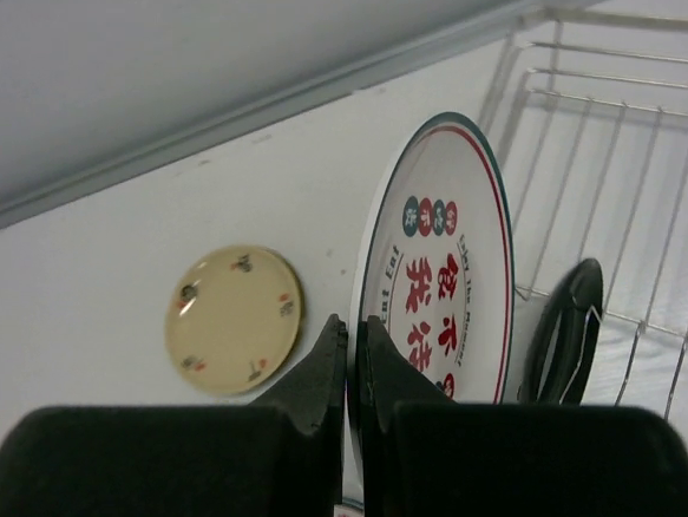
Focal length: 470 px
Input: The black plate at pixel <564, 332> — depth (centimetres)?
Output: 28 cm
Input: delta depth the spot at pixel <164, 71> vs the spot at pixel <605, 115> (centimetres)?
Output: 11 cm
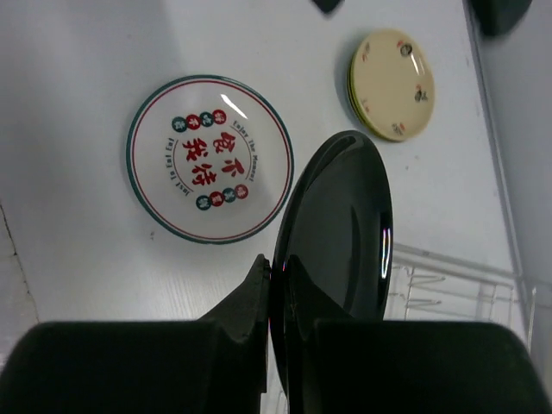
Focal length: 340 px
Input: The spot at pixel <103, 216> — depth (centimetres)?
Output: 33 cm
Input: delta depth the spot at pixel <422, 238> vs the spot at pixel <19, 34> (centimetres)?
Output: 21 cm
